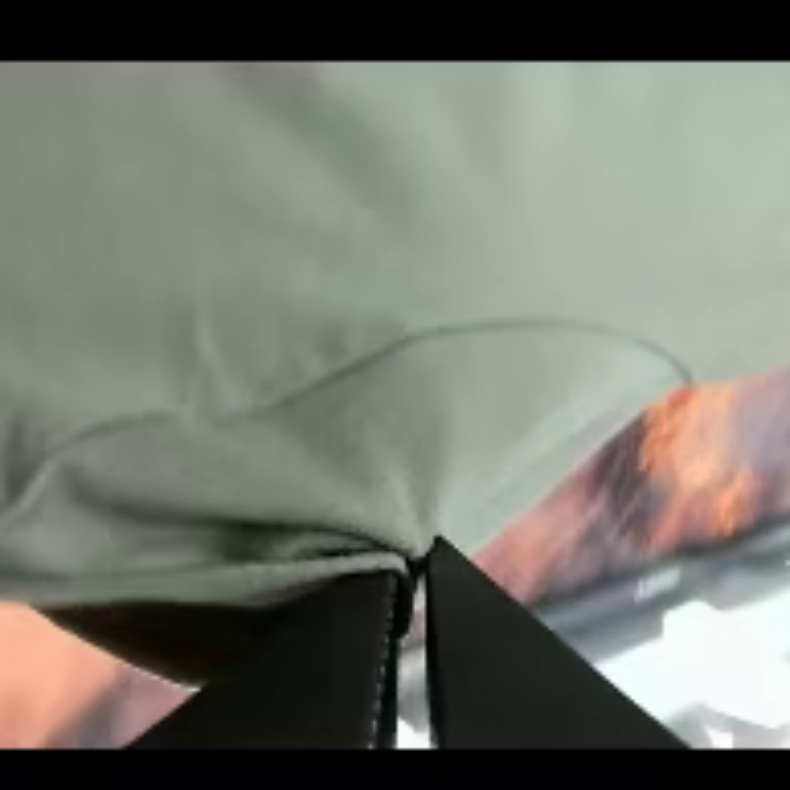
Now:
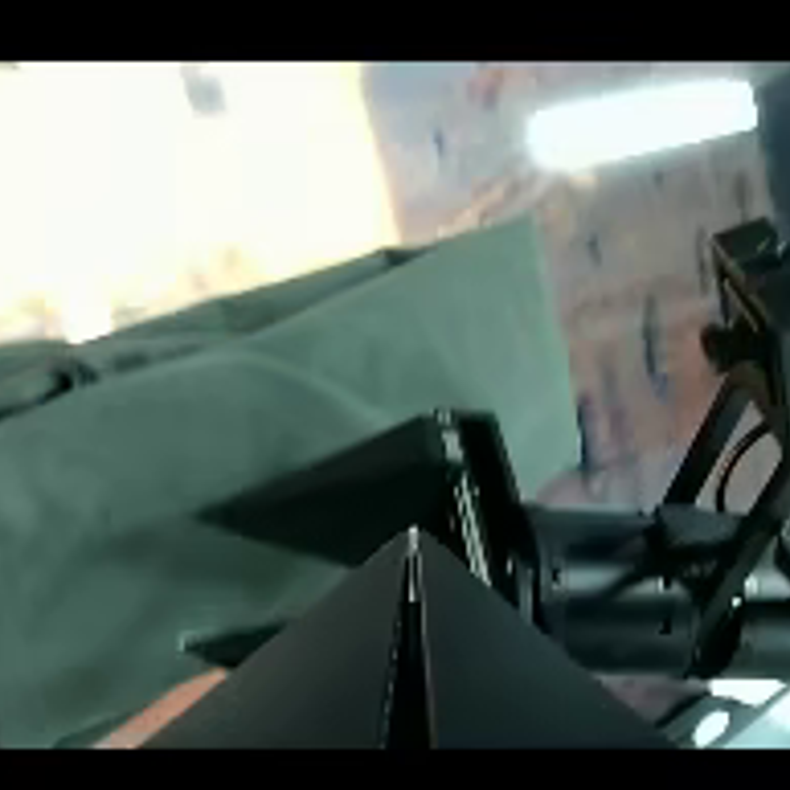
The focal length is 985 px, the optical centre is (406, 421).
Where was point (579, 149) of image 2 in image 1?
out of view
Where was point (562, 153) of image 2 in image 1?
out of view
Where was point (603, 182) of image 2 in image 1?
out of view
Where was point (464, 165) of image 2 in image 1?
out of view
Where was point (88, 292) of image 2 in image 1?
out of view
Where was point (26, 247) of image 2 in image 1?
out of view
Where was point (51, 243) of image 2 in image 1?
out of view
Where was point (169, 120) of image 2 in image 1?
out of view
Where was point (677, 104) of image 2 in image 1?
out of view
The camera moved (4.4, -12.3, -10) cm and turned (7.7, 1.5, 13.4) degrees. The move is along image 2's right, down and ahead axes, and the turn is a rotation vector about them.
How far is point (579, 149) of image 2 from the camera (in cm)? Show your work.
Same point in image 1: out of view, so can't triangulate
Depth ≈ 53.1 cm
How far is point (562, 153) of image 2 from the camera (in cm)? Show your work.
Same point in image 1: out of view, so can't triangulate
Depth ≈ 52.5 cm
